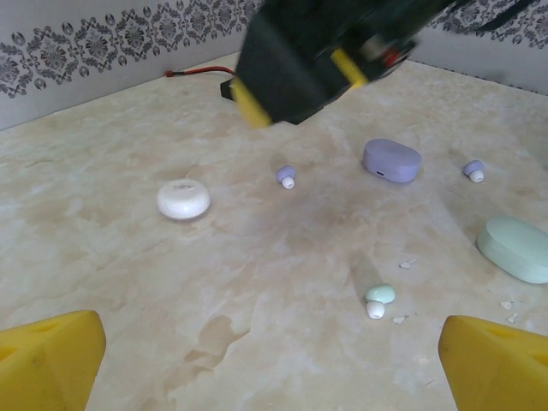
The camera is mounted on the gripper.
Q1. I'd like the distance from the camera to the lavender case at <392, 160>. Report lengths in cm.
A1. Estimated at 34 cm.

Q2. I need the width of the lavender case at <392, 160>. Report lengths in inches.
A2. It's about 2 in across.

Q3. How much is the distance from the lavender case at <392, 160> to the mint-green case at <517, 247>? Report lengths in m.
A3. Estimated: 0.13 m.

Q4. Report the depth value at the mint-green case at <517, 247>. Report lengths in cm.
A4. I'd say 25 cm.

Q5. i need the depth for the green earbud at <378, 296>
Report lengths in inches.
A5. Its depth is about 9 in.

